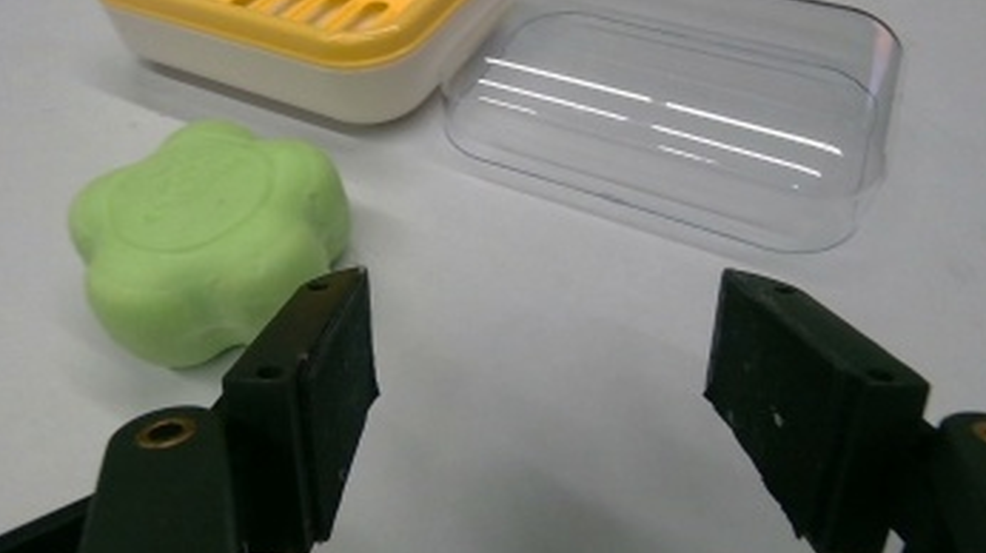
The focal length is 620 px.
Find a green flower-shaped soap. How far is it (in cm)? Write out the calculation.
Pixel: (209, 235)
Edges: (91, 308), (332, 166)
Span in pixels = √((332 − 91)² + (308 − 166)²) = 280 px
Actual span ≈ 6.1 cm
Depth = focal length × actual span ÷ span in pixels = 620 × 6.1 ÷ 280 = 13.5 cm
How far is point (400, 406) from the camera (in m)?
0.15
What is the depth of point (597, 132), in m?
0.20
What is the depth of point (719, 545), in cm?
12.4
